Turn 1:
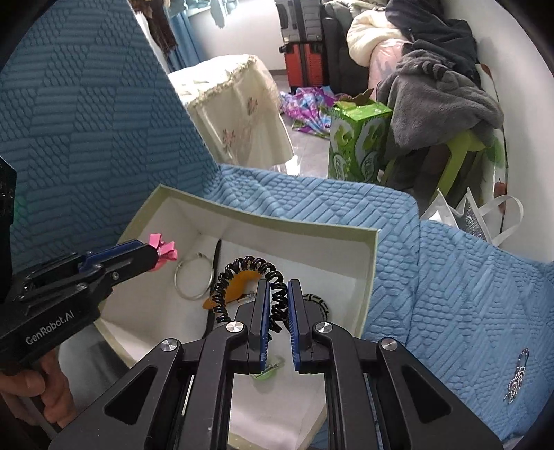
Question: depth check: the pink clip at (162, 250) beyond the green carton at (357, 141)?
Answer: No

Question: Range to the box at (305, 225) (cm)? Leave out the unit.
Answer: 16

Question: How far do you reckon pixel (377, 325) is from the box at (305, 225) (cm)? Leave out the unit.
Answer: 14

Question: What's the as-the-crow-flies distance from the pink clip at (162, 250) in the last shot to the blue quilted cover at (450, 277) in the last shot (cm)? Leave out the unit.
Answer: 32

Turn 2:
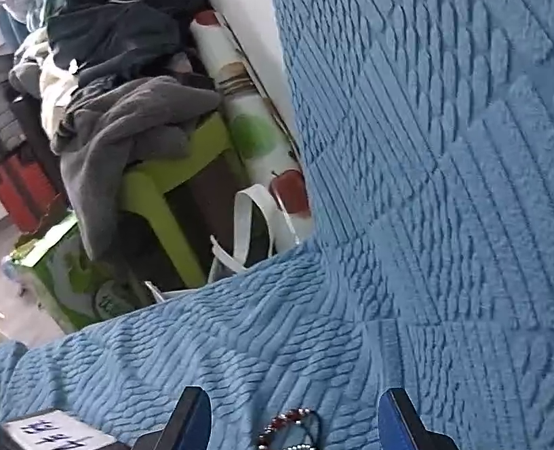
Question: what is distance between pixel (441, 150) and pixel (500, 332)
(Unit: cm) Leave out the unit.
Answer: 6

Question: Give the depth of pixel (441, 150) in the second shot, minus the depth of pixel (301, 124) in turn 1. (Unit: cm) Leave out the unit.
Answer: -92

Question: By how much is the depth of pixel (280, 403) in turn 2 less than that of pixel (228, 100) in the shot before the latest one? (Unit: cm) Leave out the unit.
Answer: 14

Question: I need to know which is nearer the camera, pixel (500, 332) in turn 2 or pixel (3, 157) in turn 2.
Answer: pixel (500, 332) in turn 2

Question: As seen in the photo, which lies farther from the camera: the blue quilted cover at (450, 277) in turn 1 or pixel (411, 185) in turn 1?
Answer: pixel (411, 185) in turn 1

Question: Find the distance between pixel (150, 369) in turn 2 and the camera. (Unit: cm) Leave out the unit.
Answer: 32

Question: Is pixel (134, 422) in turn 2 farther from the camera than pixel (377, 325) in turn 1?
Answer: Yes

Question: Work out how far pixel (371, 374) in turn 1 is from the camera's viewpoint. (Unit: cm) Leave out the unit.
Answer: 6

